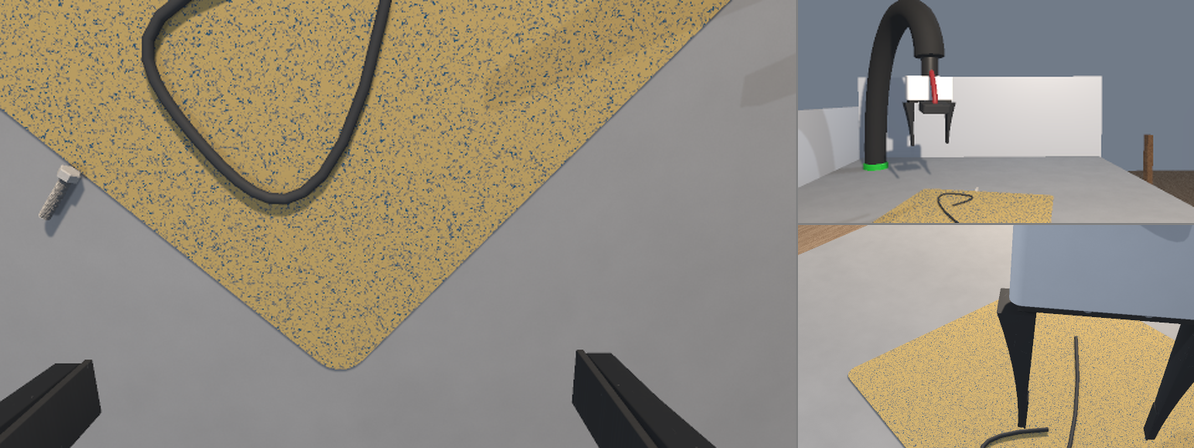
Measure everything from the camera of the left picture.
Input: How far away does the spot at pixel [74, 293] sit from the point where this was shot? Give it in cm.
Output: 23.7 centimeters
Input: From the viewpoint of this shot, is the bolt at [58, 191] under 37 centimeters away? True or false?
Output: True
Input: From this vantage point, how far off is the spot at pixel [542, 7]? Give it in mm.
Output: 208 millimeters
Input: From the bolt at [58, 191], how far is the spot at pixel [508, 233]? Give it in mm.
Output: 197 millimeters
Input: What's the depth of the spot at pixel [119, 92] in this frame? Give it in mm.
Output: 213 millimeters
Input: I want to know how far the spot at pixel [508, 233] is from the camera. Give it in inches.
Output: 9.2 inches
